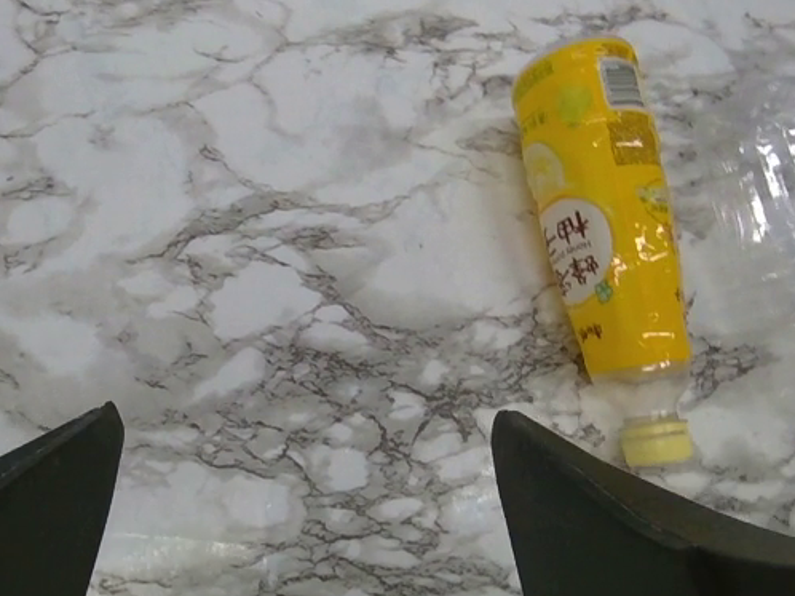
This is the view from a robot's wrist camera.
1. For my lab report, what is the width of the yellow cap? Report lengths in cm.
2.0
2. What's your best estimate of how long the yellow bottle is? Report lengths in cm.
21.8
